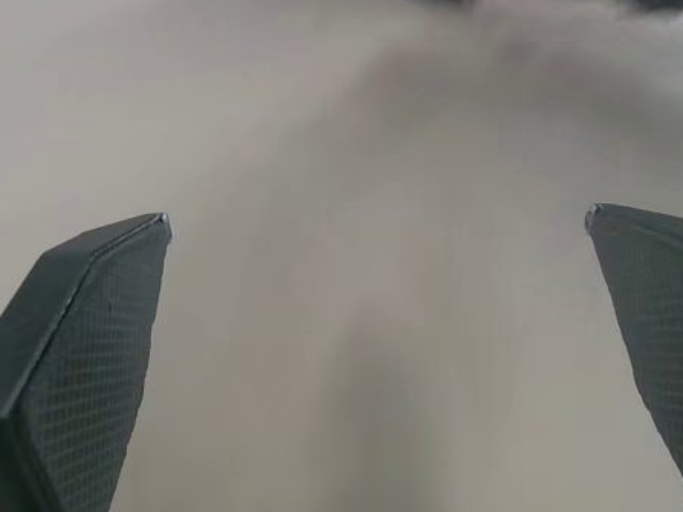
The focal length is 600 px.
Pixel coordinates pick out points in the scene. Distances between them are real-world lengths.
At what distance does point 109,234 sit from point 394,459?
9.0 cm

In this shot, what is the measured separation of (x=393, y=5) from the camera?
397 millimetres

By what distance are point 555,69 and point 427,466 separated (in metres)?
0.27

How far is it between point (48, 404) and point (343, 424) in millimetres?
95

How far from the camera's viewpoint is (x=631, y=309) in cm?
9.0

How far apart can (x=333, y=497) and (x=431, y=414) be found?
3.3cm

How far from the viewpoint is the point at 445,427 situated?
15.0cm

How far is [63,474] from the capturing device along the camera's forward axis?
6.3 centimetres

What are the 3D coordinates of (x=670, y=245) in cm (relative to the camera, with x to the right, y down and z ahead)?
(4.3, -0.1, 7.9)

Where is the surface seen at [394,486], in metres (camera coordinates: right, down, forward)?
(0.012, 0.051, 0.138)

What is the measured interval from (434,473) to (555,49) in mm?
299

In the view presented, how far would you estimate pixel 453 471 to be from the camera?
142 millimetres

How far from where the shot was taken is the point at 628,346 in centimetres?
9.1

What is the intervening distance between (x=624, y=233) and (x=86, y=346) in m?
0.08

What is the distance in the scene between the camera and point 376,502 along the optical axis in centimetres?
13.4

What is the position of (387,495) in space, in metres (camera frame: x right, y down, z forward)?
(0.010, 0.052, 0.136)

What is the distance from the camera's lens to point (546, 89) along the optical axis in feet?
1.02

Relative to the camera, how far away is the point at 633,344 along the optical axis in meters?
0.09
